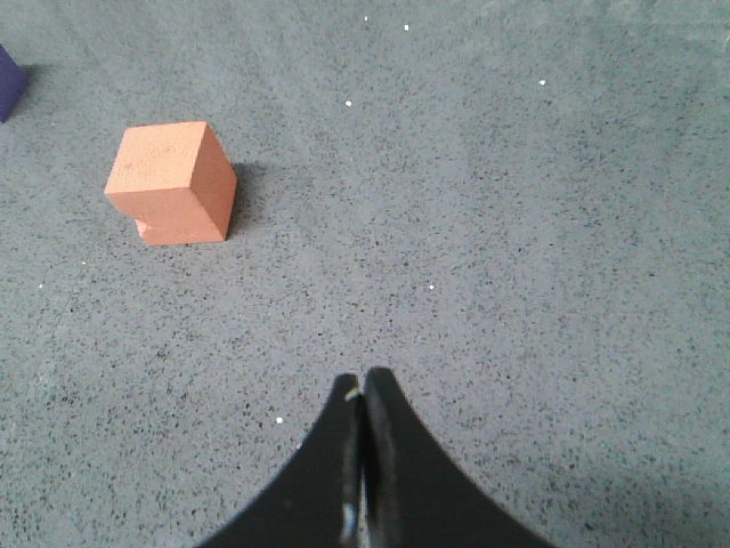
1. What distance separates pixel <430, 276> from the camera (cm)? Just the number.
36
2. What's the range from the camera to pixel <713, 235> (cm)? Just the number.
35
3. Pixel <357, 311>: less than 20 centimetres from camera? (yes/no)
No.
